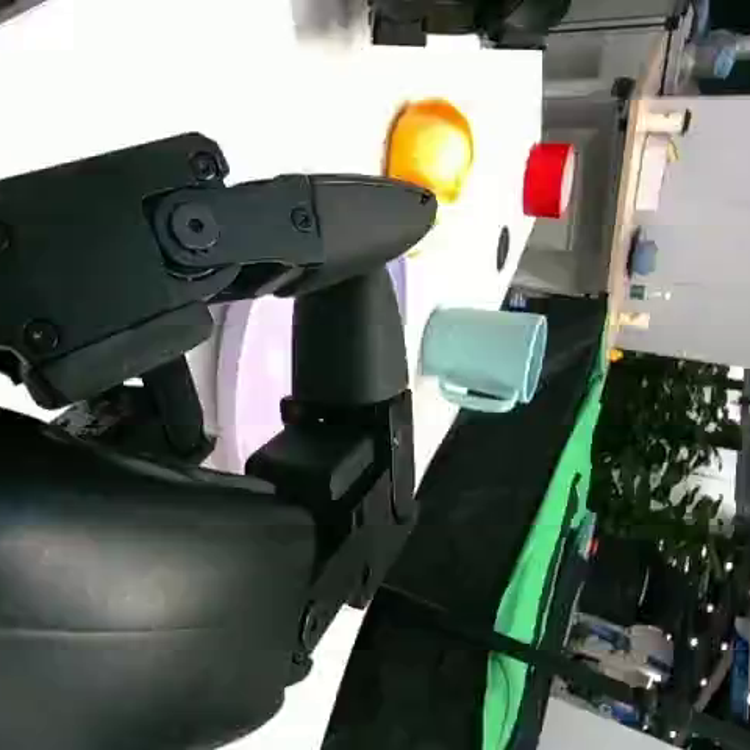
Prompt: How wide is the mug from the gripper's point of view, in cm? A rough figure will do. Spell it out.
Response: eleven centimetres

Prompt: At what distance from the camera does the bread appear, in cm? A rough figure will do. Spell it out.
Response: thirty-nine centimetres

